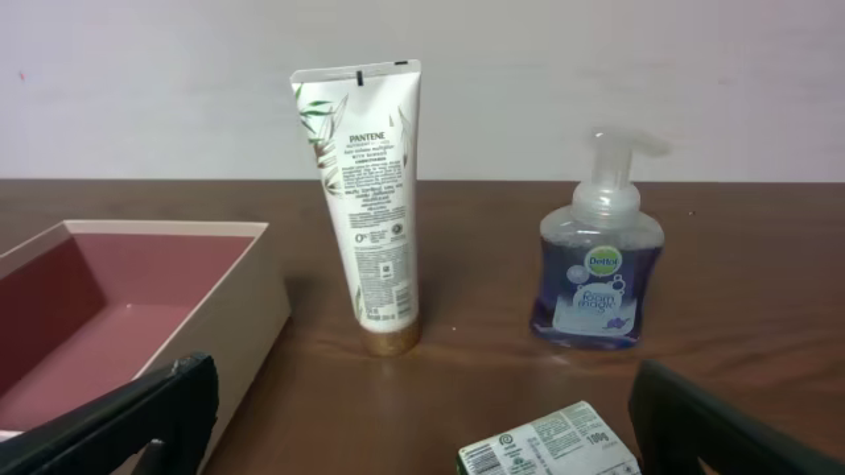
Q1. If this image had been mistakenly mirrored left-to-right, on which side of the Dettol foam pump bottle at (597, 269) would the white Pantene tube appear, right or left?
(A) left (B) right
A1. (B) right

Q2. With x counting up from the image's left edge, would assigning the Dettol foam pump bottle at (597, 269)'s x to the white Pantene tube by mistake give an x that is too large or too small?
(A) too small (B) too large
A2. (B) too large

